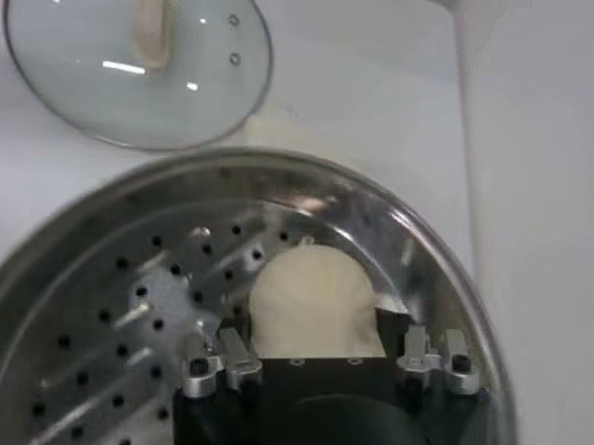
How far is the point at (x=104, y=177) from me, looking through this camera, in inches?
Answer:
16.1 in
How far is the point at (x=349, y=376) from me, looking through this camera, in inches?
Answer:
6.1 in
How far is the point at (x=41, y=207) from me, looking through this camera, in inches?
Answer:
15.0 in
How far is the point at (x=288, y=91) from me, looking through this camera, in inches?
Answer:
20.0 in
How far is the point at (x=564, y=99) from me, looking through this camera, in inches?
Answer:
18.1 in
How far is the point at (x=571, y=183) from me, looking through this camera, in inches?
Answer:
17.2 in
